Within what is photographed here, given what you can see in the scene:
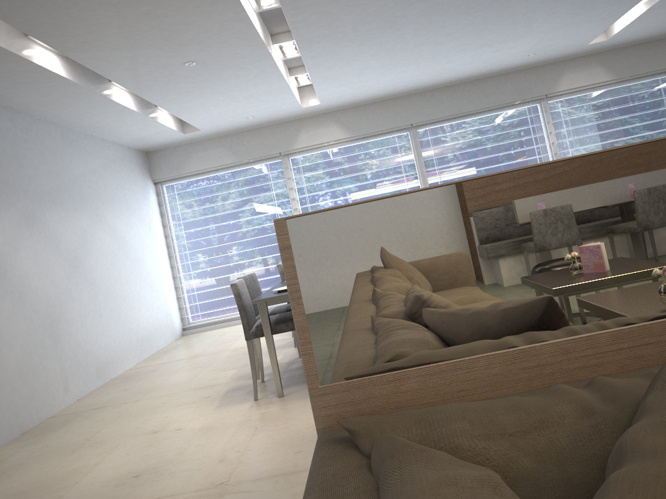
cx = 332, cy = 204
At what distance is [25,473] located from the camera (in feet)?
10.4

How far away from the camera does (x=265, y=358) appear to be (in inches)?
195

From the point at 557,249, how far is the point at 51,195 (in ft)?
16.5

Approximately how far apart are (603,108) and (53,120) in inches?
258

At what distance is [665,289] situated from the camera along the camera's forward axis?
104cm

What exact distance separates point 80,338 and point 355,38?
141 inches

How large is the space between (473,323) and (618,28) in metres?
6.58

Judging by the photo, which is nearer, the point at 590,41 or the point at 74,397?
the point at 74,397

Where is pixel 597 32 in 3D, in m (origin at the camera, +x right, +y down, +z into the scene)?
(2.91, -1.90, 6.34)

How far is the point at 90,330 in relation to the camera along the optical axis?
17.4 ft

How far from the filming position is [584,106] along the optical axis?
24.8ft

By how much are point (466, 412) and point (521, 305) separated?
0.28m

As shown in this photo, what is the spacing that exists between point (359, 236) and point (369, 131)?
658cm

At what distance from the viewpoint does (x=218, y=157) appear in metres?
7.67

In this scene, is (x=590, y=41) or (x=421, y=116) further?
(x=421, y=116)

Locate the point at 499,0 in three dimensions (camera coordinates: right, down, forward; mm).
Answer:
(1338, -1643, 4628)

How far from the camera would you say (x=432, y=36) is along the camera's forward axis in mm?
5214

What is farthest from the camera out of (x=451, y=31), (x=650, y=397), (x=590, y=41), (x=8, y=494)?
(x=590, y=41)

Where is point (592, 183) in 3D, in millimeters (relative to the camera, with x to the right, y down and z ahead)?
(475, -38, 1051)

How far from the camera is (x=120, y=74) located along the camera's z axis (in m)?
4.51

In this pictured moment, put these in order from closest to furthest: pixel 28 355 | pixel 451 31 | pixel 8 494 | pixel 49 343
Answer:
pixel 8 494 → pixel 28 355 → pixel 49 343 → pixel 451 31

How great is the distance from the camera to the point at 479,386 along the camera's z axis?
1.05 metres

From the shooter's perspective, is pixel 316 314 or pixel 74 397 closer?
pixel 316 314
